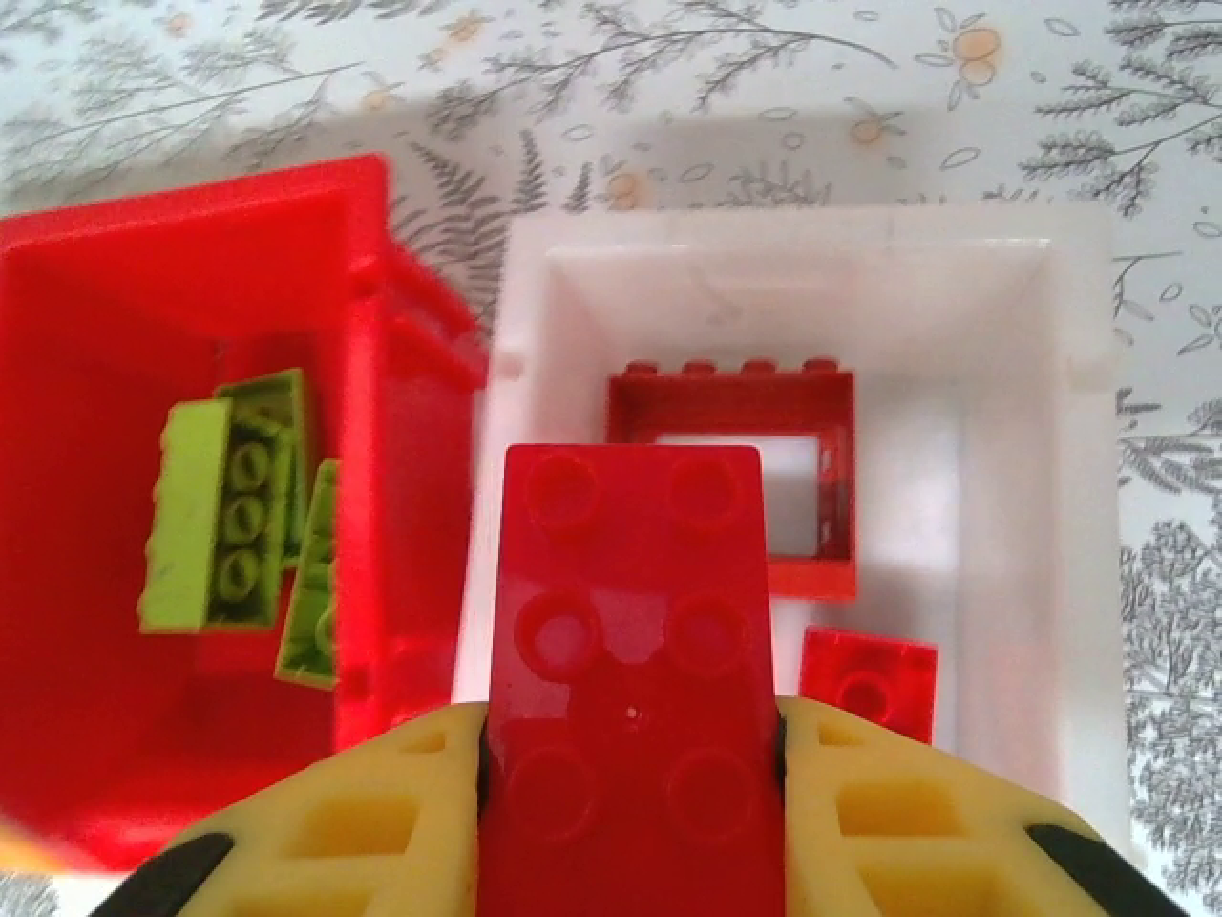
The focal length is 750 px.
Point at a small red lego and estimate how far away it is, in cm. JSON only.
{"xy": [881, 679], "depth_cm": 18.1}
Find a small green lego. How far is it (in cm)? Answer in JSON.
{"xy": [214, 549], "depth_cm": 20.9}
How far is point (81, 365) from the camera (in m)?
0.213
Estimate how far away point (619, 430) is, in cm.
20.6
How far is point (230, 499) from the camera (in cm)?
21.5
